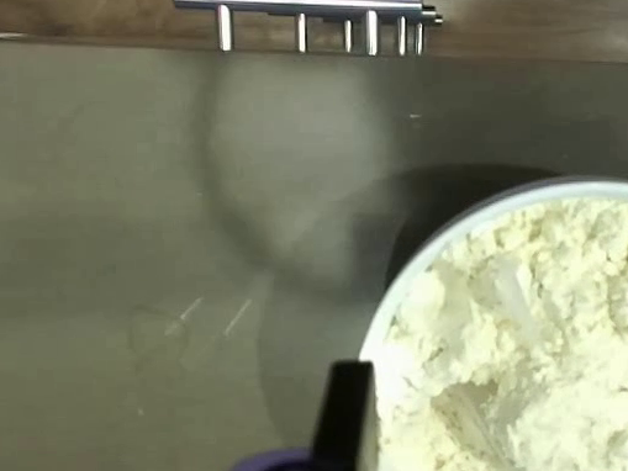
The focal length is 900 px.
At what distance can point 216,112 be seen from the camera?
373mm

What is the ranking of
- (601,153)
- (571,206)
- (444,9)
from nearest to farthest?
(571,206), (601,153), (444,9)

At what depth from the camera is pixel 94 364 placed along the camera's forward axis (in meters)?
0.406

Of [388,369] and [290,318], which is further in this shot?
[290,318]

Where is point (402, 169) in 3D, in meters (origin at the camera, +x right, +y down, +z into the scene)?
(0.036, -0.026, 0.366)

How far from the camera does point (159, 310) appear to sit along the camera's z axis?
0.396 m

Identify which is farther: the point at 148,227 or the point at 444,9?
the point at 444,9

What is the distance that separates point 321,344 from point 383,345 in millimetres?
70

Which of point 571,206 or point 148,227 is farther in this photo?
point 148,227

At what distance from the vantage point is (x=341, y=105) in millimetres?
365

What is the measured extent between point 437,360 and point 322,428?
185 mm

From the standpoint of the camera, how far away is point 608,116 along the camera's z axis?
347mm

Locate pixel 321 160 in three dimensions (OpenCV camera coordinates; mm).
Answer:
(4, -30, 371)

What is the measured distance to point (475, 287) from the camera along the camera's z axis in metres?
0.310

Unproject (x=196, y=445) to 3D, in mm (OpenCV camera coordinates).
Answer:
(-51, 94, 408)

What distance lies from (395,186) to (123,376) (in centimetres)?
14.5

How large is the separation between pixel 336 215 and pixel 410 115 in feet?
0.166

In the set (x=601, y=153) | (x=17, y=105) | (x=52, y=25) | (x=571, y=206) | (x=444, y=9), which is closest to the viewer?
(x=571, y=206)

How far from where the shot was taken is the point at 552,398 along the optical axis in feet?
0.944

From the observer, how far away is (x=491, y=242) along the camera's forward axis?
314 mm

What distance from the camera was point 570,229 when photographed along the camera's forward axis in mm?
304

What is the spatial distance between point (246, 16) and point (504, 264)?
0.241 m

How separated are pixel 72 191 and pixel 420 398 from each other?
0.557 feet
